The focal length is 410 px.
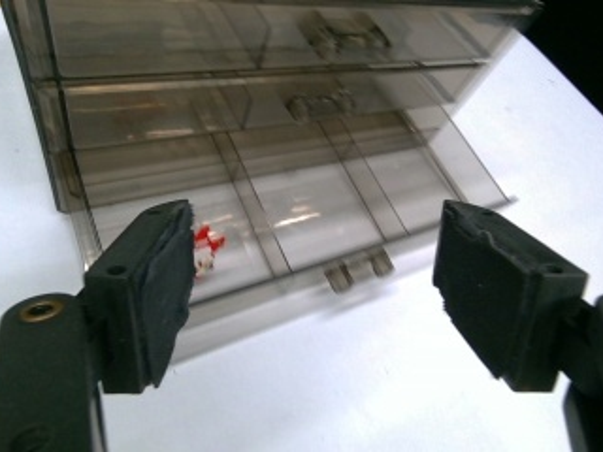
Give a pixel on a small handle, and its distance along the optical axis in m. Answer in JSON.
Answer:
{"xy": [357, 270], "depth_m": 0.201}

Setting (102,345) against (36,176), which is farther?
(36,176)

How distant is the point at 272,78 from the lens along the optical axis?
16.6cm

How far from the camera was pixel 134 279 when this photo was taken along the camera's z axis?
0.070 meters

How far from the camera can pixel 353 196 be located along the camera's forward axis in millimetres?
237

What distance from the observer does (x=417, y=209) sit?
24.9 cm

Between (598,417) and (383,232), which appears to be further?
(383,232)

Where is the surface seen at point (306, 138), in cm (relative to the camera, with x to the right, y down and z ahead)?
(0.3, -5.2, 24.4)

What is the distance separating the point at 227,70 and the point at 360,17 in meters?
0.057

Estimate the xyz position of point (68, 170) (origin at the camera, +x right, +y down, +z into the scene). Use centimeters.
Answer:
(-9.0, -2.2, 15.4)

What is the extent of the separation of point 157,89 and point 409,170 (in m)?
0.172

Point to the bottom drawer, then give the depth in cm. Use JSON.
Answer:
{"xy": [332, 202], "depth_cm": 22.9}

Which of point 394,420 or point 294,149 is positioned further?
point 294,149

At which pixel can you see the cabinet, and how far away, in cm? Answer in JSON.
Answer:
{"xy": [266, 57], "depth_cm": 15.6}

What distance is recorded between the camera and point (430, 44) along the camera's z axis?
19.4 centimetres

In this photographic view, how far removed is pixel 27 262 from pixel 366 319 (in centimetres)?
15.0

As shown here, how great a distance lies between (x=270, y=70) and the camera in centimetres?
16.2

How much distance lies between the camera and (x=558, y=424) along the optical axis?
202 millimetres

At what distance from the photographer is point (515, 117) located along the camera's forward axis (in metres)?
0.352

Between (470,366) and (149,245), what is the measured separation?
180 millimetres
